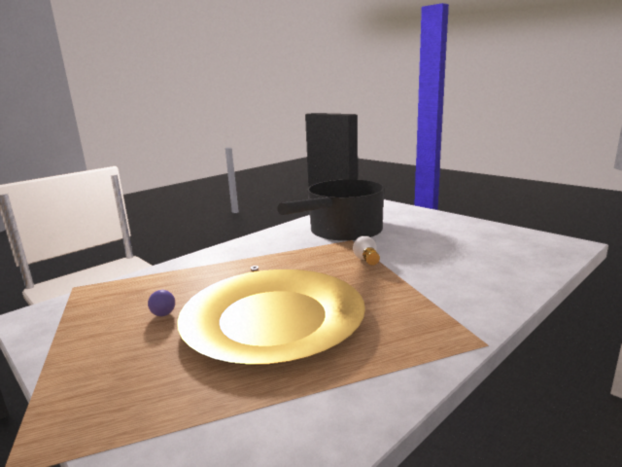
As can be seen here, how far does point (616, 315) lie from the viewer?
2137 mm

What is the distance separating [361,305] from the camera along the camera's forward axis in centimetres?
63.3

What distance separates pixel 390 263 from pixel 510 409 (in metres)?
1.117

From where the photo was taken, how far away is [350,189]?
1.064 m

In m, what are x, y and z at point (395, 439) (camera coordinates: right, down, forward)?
(0.081, 0.197, 0.423)

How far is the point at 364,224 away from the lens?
93.0 centimetres

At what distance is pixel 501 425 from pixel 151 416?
4.626ft

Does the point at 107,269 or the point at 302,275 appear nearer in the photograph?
the point at 302,275

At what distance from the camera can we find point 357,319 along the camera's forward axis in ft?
1.967

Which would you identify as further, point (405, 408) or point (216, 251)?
point (216, 251)

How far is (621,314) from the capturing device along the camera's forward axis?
2.143m

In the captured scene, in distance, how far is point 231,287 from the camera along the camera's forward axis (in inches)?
28.30

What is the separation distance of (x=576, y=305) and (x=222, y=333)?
2213mm

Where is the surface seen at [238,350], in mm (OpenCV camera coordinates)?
(-91, 147, 552)

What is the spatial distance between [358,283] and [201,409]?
1.141 feet

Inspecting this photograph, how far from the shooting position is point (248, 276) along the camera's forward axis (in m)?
0.747
